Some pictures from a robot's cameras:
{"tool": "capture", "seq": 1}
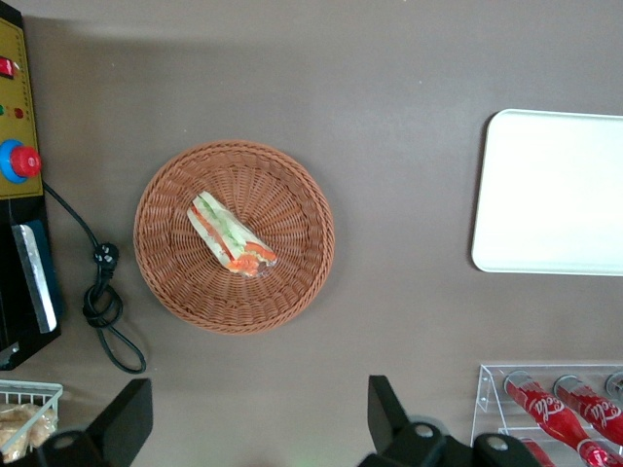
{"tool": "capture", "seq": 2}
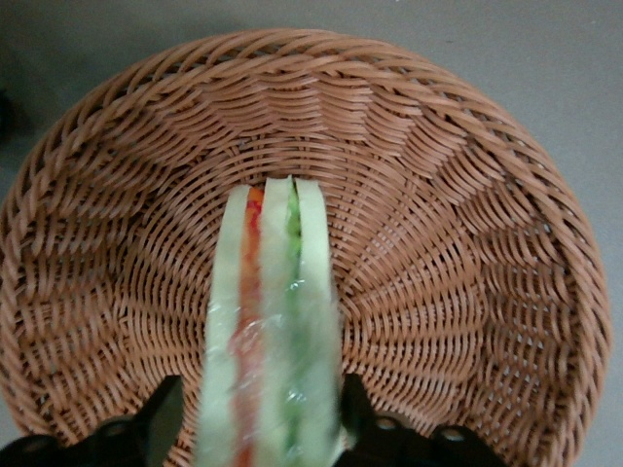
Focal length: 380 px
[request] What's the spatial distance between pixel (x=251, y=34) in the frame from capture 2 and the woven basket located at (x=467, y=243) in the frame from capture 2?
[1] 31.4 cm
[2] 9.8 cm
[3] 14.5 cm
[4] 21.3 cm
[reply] [3]
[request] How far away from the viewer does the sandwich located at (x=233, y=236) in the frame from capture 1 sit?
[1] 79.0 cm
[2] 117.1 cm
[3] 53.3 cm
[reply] [3]
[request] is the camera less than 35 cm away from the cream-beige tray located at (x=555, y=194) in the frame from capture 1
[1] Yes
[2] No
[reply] [2]
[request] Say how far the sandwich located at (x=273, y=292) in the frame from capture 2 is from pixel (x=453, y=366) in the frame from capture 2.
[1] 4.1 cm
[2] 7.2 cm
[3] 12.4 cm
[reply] [3]
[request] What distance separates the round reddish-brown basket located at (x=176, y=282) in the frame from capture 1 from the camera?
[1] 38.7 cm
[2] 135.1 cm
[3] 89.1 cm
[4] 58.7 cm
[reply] [4]
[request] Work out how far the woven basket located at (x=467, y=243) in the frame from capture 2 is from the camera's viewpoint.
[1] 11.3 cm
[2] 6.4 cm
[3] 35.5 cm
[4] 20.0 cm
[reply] [4]
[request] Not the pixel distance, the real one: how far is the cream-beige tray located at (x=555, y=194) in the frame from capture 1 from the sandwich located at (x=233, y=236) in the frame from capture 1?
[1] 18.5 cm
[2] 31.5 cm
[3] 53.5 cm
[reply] [3]
